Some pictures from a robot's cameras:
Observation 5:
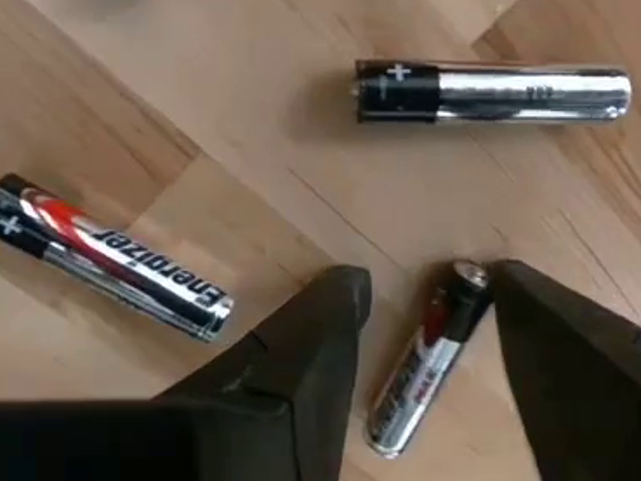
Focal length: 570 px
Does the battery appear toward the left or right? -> Left.
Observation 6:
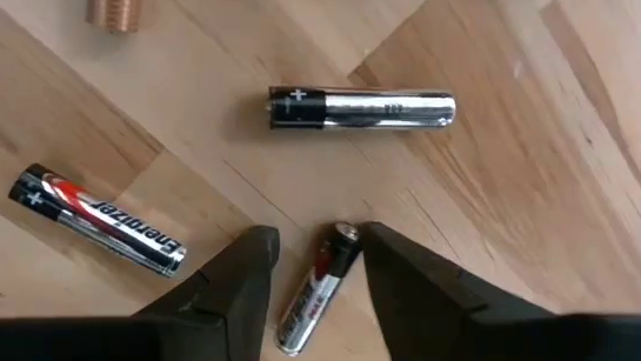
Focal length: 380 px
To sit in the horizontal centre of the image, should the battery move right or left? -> Right.
